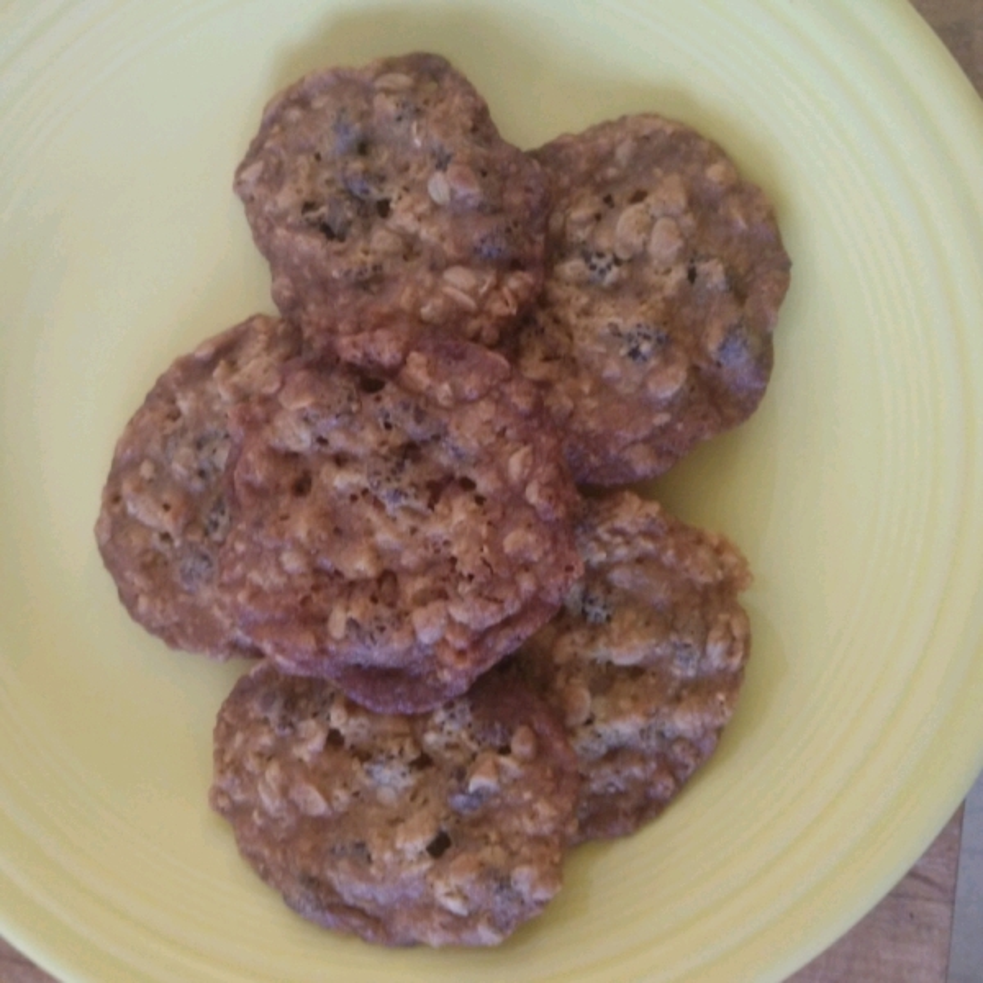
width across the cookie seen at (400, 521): 7.6 cm
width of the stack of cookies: 13.7 cm
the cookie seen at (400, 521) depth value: 32.5 cm
